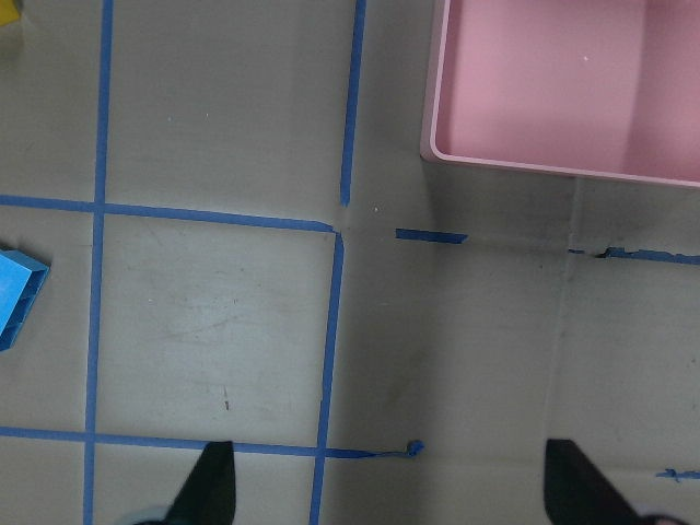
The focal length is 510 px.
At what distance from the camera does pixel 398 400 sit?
0.535 m

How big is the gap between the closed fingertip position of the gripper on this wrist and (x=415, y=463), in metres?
0.417

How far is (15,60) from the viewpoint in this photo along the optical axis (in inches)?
18.96

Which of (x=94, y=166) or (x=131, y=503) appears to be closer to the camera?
(x=94, y=166)

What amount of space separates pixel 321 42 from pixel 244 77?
0.082 metres

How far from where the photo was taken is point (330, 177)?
507 mm

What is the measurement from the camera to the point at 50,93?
0.486m

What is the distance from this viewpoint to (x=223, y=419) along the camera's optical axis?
0.529 metres

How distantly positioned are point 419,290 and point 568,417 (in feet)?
0.704

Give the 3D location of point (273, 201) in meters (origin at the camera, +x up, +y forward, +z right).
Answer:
(0.063, 0.507, -0.079)

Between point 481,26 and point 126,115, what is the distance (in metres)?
0.356

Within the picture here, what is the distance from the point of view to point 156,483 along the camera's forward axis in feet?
1.749

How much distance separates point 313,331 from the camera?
52.3 centimetres

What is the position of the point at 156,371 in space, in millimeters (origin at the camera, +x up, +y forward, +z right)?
(-109, 520, -201)

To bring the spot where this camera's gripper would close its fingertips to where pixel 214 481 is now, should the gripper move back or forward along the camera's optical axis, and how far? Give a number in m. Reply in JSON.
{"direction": "back", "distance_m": 0.036}

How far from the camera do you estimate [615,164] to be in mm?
514

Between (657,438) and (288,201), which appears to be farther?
(657,438)

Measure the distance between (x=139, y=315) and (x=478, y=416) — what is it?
1.207ft

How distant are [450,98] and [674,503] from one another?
0.508 meters

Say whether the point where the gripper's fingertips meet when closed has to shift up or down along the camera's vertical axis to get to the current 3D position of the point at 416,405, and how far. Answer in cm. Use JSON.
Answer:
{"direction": "down", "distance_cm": 9.1}

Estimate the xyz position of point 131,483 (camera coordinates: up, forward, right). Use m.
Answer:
(-0.230, 0.532, -0.232)

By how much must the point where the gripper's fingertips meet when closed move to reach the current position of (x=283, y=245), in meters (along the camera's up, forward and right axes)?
(0.077, 0.352, -0.082)

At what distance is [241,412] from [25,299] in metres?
0.238

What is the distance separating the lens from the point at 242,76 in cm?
49.3
